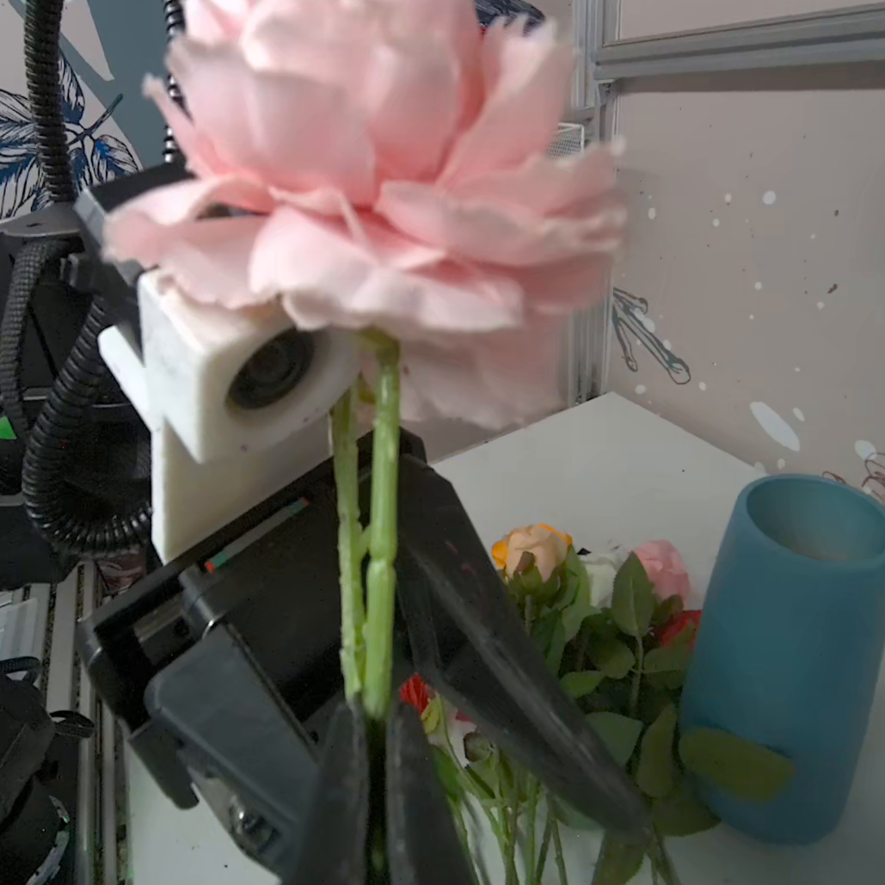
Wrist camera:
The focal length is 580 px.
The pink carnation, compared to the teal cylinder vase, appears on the left side in the image.
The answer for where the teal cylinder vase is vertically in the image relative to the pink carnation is down.
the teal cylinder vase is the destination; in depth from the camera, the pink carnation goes farther
